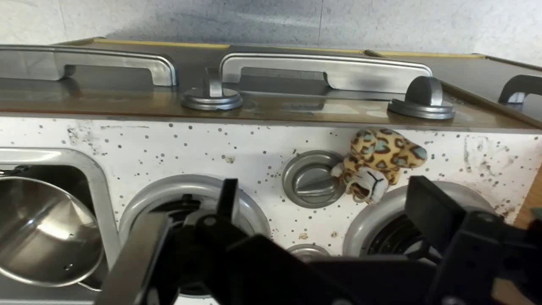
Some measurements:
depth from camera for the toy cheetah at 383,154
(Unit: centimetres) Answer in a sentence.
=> The toy cheetah at 383,154 sits 21 centimetres from the camera.
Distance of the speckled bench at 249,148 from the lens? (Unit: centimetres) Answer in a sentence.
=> From where the picture was taken, the speckled bench at 249,148 is about 24 centimetres away.
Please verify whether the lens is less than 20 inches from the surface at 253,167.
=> Yes.
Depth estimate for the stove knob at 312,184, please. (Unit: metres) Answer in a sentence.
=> In camera coordinates, the stove knob at 312,184 has a depth of 0.25 metres.
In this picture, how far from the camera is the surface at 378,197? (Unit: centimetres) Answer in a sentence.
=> The distance between the lens and the surface at 378,197 is 22 centimetres.
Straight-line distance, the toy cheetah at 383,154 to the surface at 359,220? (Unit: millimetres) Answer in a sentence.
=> Measured point to point, the toy cheetah at 383,154 and the surface at 359,220 are 77 millimetres apart.
